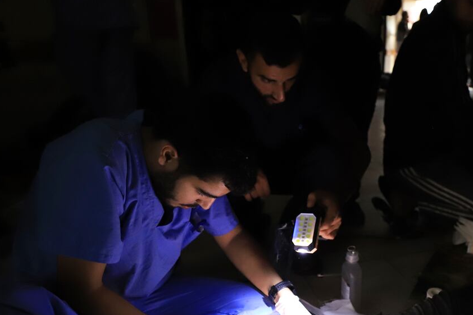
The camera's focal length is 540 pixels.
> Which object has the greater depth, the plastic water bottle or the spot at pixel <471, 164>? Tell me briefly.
Farther: the spot at pixel <471, 164>
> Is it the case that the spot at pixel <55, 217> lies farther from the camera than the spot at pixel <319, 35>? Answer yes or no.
no
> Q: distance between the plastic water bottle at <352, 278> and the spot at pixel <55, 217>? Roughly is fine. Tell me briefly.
~0.8 metres
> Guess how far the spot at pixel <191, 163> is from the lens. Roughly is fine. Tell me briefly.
About 1.1 metres from the camera.
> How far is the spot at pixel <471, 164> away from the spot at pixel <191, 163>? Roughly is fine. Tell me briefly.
Around 1.2 metres.
